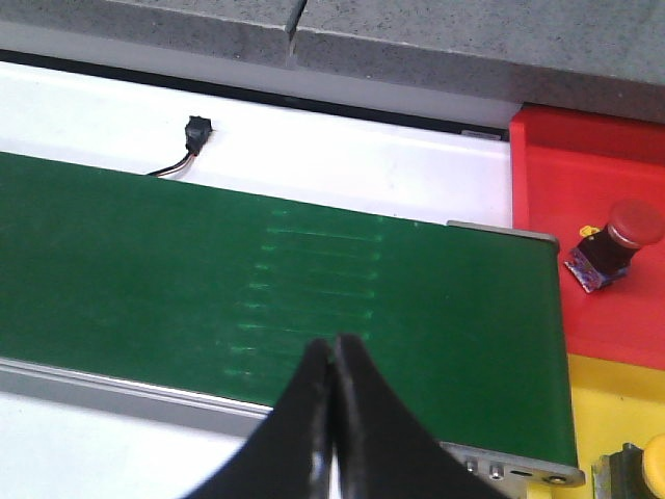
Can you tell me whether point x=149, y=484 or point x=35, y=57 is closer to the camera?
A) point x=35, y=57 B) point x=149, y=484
B
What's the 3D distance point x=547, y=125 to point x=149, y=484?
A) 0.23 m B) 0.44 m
B
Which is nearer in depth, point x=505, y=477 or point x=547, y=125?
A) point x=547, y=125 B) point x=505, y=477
B
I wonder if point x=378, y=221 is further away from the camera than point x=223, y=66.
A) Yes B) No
B
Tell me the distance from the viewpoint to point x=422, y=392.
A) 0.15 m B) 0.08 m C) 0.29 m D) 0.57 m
C
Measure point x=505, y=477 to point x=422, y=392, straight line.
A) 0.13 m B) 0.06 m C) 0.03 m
B
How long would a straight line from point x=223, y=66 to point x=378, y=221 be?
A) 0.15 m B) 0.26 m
B
